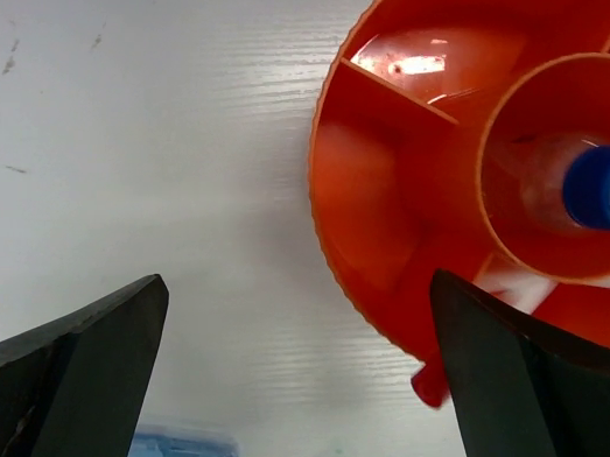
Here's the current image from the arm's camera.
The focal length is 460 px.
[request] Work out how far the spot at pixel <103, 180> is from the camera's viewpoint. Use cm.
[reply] 23.5
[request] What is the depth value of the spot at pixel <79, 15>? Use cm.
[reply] 22.3
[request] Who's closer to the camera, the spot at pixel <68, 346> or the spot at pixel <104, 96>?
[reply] spot at pixel <68, 346>
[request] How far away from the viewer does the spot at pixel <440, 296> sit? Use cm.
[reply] 13.9
